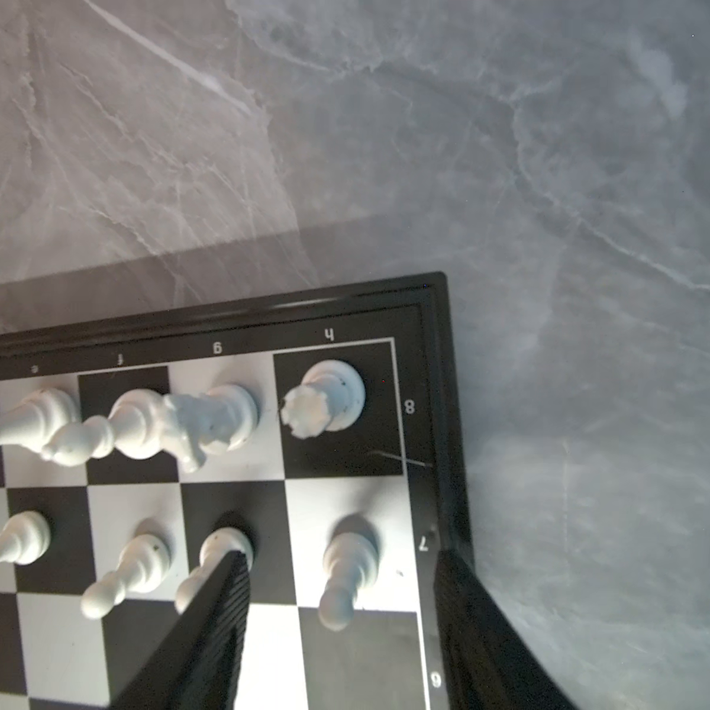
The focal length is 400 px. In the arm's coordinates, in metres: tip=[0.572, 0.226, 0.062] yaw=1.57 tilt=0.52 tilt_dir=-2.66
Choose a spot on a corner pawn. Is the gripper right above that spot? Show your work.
Corner pawn: at (348, 571)
Going straight down, the gripper lands at: (351, 538)
Gap right in the picture ≈ 0.001 m
Gap up in the picture ≈ -0.005 m
Picture right, in the arm's axes = (cos(yaw), sin(yaw)) = (cos(1.57), sin(1.57)) = (0.001, 1.000)
Picture up, in the arm's axes = (-sin(yaw), cos(yaw)) = (-1.000, 0.001)
Move = gap right · picture right + gap up · picture up = 0.001 · (0.001, 1.000) + (-0.005) · (-1.000, 0.001) = (0.005, 0.001) m
New position = tip + move = (0.572, 0.226) + (0.005, 0.001) = (0.577, 0.227) m
Length of the move = √(0.005² + 0.001²) = 0.005 m
Lined up (within 0.02 m)? 0.005 < 0.02, so yes
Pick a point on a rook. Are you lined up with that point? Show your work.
Rook: at (326, 397)
Going straight down, the gripper lands at: (351, 538)
Gap right in the picture ≈ 0.000 m
Gap up in the picture ≈ 0.040 m
Picture right, in the arm's axes = (cos(yaw), sin(yaw)) = (cos(1.57), sin(1.57)) = (0.001, 1.000)
Picture up, in the arm's axes = (-sin(yaw), cos(yaw)) = (-1.000, 0.001)
Move = gap right · picture right + gap up · picture up = 0.000 · (0.001, 1.000) + 0.040 · (-1.000, 0.001) = (-0.040, 0.000) m
New position = tip + move = (0.572, 0.226) + (-0.040, 0.000) = (0.532, 0.226) m
Length of the move = √((-0.040)² + 0.000²) = 0.040 m
Lined up (within 0.02 m)? 0.040 ≥ 0.02, so no
